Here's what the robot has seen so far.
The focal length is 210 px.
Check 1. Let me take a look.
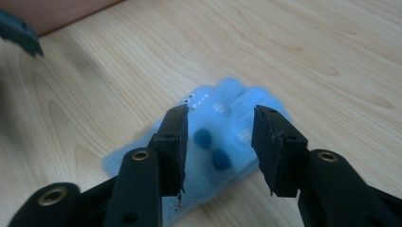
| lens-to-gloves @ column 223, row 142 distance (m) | 0.140 |
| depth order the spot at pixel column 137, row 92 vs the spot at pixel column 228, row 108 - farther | spot at pixel column 137, row 92 |
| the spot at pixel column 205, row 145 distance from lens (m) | 0.131 |
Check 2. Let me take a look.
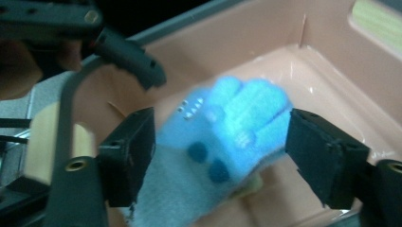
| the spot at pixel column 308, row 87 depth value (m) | 0.219 |
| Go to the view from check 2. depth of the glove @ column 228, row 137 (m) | 0.136 |
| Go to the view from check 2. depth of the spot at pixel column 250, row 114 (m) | 0.138 |
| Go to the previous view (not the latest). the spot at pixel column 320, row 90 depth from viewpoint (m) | 0.188 |
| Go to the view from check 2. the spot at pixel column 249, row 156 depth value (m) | 0.127 |
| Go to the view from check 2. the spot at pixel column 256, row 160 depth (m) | 0.125 |
